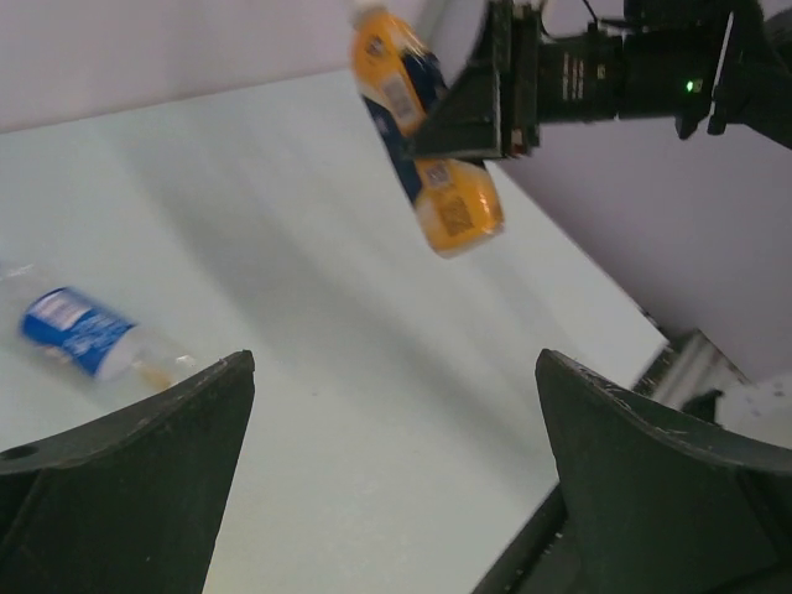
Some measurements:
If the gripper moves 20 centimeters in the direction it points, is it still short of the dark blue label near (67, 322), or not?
Nope.
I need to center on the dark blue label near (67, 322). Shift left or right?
Left, I think.
